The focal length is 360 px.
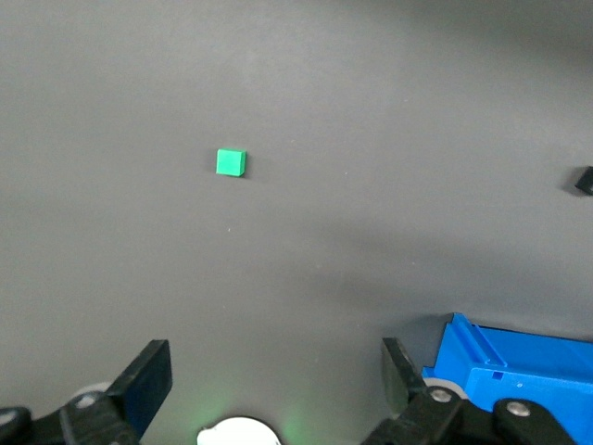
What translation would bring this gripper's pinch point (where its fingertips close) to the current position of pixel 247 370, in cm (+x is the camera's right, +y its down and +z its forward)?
(-8.7, 20.9, 51.1)

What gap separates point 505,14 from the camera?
48.7cm

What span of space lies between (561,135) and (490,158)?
10.3 centimetres

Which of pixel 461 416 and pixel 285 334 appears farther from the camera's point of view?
pixel 285 334

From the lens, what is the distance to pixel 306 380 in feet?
2.209

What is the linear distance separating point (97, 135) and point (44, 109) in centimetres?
9.0

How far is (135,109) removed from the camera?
1.822 ft

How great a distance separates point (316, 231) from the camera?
0.591 meters

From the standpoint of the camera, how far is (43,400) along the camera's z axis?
731 millimetres

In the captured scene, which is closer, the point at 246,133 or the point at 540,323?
the point at 246,133

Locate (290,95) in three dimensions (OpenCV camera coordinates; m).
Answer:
(-0.013, -0.196, 0.534)

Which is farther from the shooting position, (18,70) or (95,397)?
(18,70)

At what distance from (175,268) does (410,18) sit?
1.757 feet

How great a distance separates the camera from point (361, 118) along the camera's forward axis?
537mm

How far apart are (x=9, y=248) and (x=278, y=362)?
0.527 m

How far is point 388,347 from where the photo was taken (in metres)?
0.140

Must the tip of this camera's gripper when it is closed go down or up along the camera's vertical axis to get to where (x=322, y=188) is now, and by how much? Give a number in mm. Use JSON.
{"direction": "up", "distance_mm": 122}

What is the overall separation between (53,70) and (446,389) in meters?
0.675

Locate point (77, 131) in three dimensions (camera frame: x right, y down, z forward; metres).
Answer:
(-0.356, -0.153, 0.571)

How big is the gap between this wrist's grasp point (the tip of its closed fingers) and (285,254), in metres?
0.442

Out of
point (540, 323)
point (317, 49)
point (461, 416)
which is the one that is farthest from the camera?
point (540, 323)

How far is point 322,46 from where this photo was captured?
51.3cm

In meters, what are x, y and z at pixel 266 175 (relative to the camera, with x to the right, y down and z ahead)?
(-0.052, -0.081, 0.571)

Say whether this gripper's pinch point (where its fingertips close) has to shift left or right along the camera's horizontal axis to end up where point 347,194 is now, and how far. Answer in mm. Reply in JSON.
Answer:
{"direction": "right", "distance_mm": 87}

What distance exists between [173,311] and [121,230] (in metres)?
0.171

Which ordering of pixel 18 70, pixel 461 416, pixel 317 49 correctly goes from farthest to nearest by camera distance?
pixel 18 70, pixel 317 49, pixel 461 416

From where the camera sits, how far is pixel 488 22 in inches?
19.33
